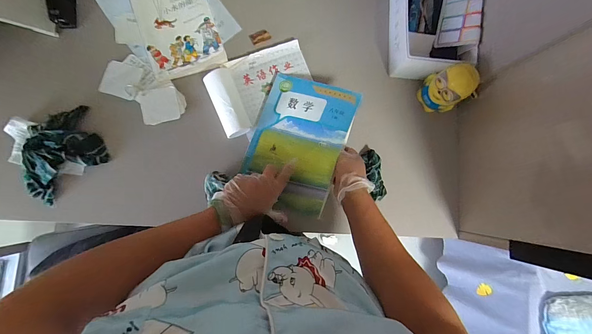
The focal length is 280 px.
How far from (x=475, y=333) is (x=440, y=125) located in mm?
975

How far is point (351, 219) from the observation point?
0.468m

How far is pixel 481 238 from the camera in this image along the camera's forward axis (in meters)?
0.543

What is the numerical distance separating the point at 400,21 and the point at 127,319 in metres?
0.654

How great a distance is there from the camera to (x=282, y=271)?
0.274m

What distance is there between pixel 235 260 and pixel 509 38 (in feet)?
1.966

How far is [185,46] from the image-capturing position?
1.827 feet

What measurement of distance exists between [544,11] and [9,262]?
1.910 meters

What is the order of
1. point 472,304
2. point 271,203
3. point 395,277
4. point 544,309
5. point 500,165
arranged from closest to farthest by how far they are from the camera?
1. point 395,277
2. point 271,203
3. point 500,165
4. point 544,309
5. point 472,304

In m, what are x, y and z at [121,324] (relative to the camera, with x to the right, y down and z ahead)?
(-0.117, 0.106, 0.188)

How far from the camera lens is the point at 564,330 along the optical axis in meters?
0.877

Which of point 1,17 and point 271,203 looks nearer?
point 271,203

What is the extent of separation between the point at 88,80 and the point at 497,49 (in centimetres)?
79.0

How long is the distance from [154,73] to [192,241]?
36.7cm

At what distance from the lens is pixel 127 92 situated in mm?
550

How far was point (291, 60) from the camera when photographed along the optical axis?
1.979 ft

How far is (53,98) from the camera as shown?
538 millimetres

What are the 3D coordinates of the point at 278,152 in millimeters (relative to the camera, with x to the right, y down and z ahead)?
(-33, -29, 550)

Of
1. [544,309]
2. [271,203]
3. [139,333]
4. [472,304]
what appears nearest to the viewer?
[139,333]

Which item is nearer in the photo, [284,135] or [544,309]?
[284,135]

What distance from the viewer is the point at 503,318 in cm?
103.4

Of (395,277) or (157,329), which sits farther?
(395,277)

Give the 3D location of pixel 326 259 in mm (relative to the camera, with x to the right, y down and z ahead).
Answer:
(34, 103, 313)
